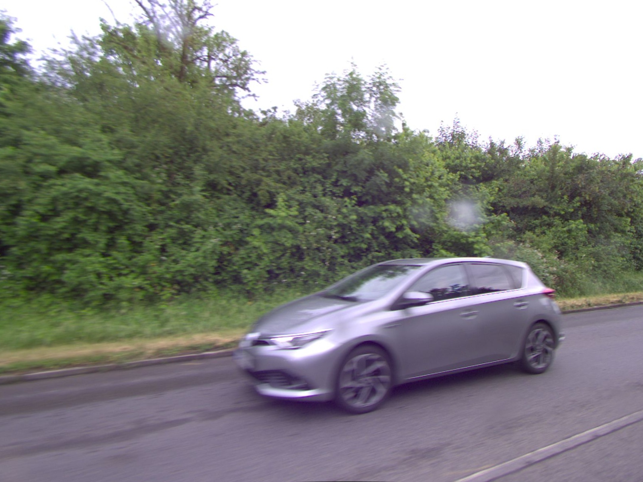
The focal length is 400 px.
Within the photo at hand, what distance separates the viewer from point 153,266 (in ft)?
29.0

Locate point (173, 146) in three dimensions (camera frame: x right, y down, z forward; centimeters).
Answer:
(-413, -254, 1142)

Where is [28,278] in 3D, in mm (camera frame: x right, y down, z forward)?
(-6000, 747, 8561)

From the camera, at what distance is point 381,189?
40.9 feet

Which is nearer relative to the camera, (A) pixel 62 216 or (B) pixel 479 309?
(B) pixel 479 309

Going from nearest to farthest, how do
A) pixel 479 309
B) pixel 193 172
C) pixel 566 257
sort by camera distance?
pixel 479 309
pixel 193 172
pixel 566 257

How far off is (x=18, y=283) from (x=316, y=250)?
22.0 feet

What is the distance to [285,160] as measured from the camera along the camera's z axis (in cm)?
1270

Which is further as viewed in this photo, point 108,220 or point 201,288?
point 201,288

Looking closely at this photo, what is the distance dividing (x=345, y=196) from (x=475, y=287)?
7180mm

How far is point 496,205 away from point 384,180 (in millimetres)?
9236

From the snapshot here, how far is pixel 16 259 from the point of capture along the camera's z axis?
856 cm

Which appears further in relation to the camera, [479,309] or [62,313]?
[62,313]

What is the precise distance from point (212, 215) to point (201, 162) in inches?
58.6

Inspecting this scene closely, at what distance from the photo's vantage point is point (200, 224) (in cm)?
1037

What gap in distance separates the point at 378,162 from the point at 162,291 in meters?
8.47

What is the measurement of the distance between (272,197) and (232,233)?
6.65ft

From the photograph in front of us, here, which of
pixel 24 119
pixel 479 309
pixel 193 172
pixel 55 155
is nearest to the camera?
pixel 479 309

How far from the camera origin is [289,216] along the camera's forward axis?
11176 millimetres

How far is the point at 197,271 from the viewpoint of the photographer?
31.2 ft

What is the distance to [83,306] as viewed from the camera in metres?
8.59

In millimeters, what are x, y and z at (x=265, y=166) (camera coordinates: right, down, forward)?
(-1656, -2171, 12068)

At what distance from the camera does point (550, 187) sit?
17.9 m
